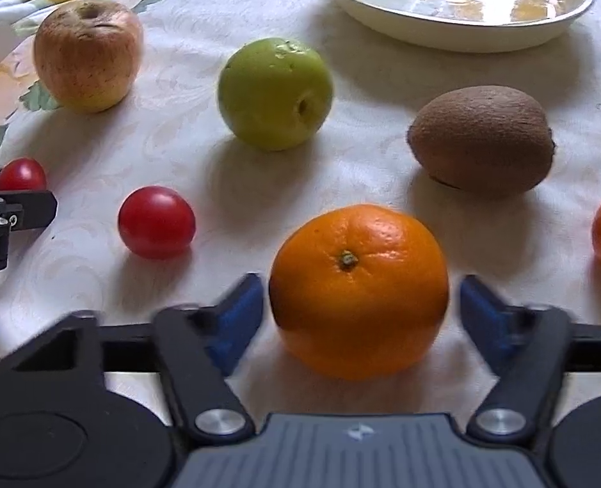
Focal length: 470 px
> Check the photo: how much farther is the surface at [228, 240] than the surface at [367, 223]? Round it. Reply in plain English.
The surface at [228, 240] sits 6 centimetres further back.
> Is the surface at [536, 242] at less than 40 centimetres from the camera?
Yes.
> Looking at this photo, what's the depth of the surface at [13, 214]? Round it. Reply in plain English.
18 centimetres, roughly.
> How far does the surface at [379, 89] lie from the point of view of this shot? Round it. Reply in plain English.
The depth is 25 centimetres.
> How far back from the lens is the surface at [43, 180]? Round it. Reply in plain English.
I'd estimate 22 centimetres.
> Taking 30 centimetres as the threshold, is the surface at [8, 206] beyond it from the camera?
No.
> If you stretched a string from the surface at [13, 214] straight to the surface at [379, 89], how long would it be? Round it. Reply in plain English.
Around 19 centimetres.
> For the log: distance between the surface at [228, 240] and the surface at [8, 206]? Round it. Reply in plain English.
The distance is about 10 centimetres.
